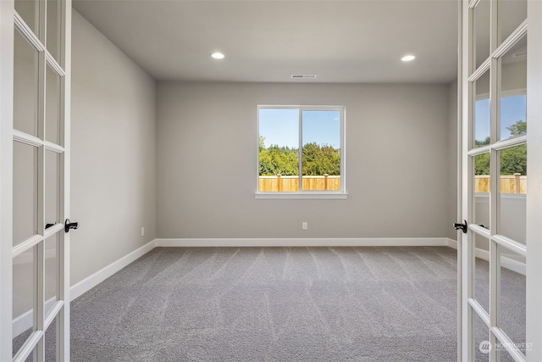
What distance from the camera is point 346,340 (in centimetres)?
196

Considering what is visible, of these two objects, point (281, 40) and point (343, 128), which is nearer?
point (281, 40)

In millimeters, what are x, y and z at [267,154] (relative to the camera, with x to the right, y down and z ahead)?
(-62, -428, 4715)

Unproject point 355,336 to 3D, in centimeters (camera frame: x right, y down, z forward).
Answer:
(58, 108, 200)

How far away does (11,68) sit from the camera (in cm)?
76

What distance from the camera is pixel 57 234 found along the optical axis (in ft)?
4.05

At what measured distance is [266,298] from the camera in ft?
8.68

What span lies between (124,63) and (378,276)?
12.9 feet

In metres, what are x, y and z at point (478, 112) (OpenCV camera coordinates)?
(0.85, -0.28, 1.18)

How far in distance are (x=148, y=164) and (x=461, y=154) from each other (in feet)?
13.3

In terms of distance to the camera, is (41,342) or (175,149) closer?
(41,342)

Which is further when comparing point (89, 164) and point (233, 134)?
point (233, 134)

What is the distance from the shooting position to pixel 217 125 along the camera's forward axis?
15.1 feet

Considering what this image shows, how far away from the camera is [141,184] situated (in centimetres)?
407

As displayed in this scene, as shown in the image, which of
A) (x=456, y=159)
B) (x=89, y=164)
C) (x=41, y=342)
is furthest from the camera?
(x=456, y=159)

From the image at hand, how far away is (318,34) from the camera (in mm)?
3031

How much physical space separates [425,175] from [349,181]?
124 cm

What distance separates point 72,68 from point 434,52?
3.89 m

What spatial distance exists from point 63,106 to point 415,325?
8.49ft

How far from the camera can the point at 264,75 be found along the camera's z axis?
4.23 m

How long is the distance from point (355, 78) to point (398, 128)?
1091 mm

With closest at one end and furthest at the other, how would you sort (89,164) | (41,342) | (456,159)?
1. (41,342)
2. (89,164)
3. (456,159)

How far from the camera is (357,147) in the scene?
15.3 ft
